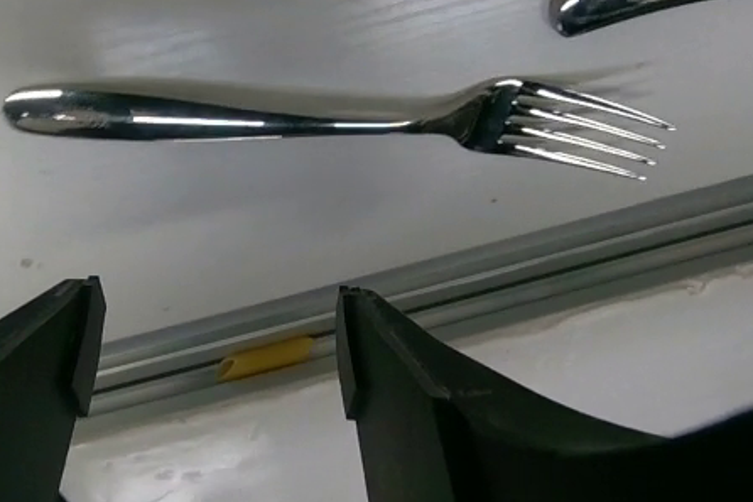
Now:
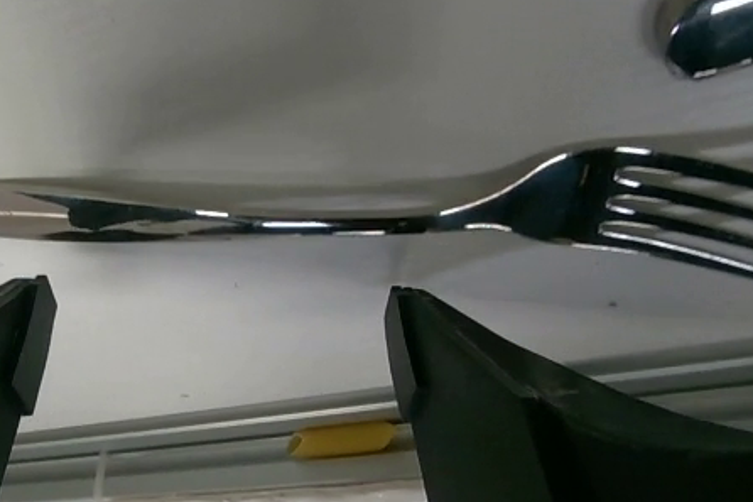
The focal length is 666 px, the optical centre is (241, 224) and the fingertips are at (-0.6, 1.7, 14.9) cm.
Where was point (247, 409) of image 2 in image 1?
[200, 325]
